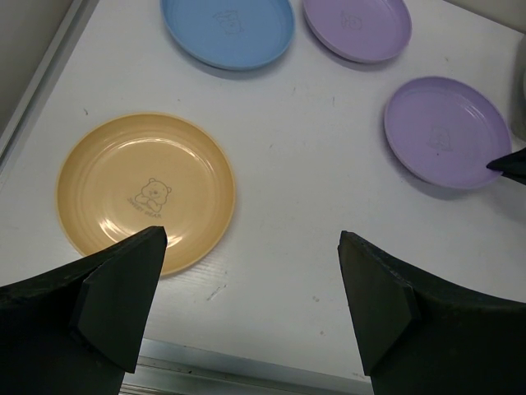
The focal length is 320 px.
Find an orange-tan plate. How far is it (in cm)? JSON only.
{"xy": [146, 169], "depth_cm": 39.5}
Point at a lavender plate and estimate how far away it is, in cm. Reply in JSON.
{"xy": [366, 30], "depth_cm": 54.6}
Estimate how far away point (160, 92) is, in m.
0.433
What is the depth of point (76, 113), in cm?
39.9
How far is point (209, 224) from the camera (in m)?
0.390
